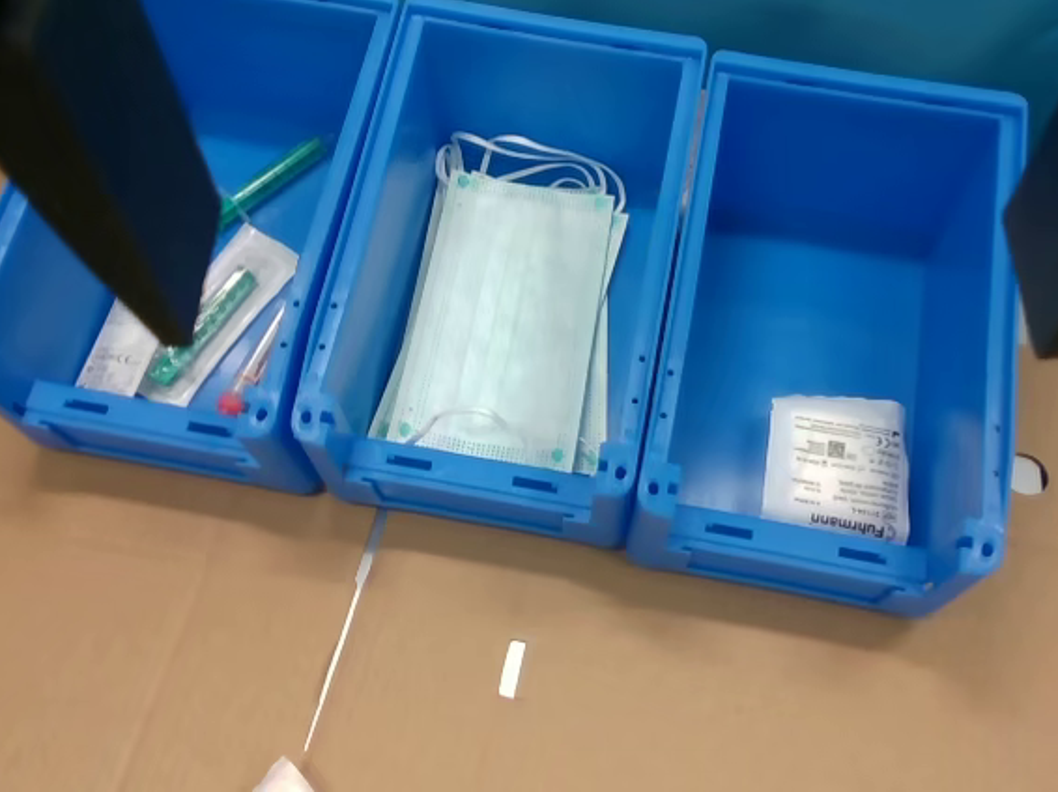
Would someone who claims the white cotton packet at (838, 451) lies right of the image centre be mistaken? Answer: No
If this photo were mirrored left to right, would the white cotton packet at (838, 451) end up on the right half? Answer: No
